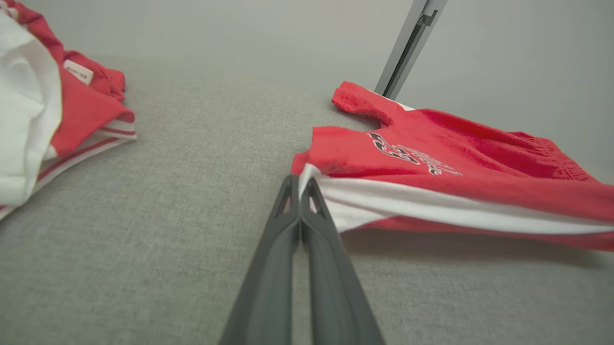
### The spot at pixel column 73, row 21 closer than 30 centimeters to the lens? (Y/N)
N

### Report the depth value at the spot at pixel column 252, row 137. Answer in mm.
Around 230 millimeters

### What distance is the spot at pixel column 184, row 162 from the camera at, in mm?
Around 187 millimeters

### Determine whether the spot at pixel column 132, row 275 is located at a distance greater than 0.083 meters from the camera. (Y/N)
Y

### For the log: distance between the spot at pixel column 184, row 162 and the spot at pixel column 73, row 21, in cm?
Around 69.3 centimeters

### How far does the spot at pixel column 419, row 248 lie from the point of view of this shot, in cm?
Around 17.6 centimeters

